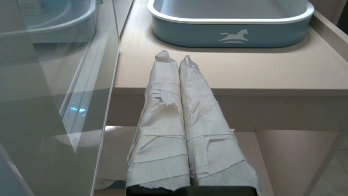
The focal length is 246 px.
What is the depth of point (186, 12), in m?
0.661
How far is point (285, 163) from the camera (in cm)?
69.4
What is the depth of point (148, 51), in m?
0.501
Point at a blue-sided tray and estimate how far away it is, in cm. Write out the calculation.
Location: (230, 32)
Opposite edges: (148, 11), (314, 11)
Size in the image = 314 - 148 = 166 px
True size ≈ 33.3 cm
Depth = focal length · true size / size in the image = 246 · 33.3 / 166 = 49.3 cm
